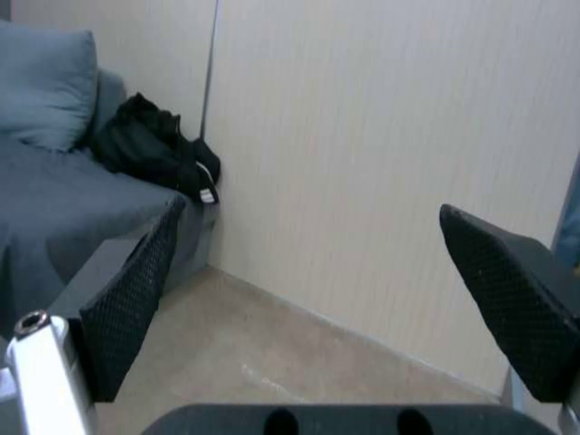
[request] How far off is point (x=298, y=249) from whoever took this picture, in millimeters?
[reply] 1219 millimeters.
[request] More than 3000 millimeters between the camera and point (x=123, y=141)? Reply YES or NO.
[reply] NO.
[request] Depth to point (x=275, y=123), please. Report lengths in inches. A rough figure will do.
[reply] 47 inches.
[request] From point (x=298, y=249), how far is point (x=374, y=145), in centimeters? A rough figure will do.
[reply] 43 centimeters.
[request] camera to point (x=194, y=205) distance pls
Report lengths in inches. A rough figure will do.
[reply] 43 inches.
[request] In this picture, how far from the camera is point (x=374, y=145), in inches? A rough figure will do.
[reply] 43 inches.
